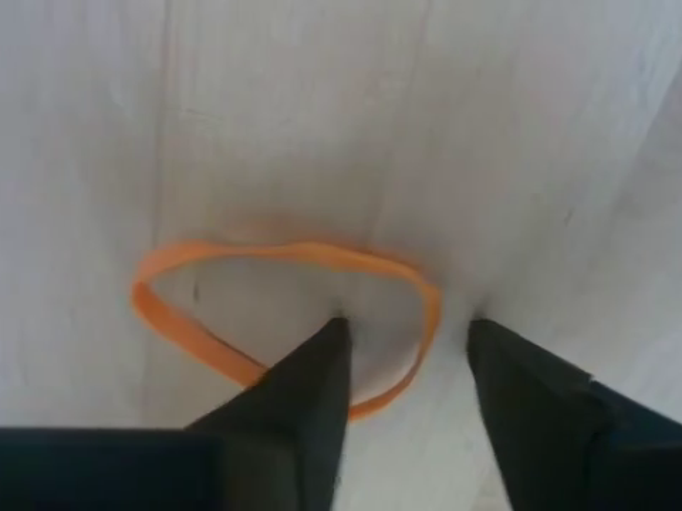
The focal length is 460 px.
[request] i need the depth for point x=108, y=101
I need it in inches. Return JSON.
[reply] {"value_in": 3.3}
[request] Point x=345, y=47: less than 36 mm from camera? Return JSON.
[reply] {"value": false}
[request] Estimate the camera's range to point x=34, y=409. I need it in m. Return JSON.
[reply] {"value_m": 0.118}
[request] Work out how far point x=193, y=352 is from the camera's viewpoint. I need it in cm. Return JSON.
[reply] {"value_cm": 10.3}
